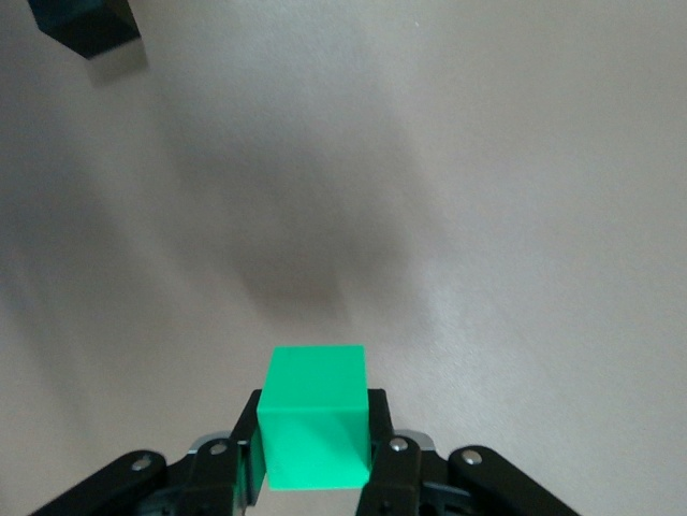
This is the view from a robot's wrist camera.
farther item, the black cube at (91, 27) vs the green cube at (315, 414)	the black cube
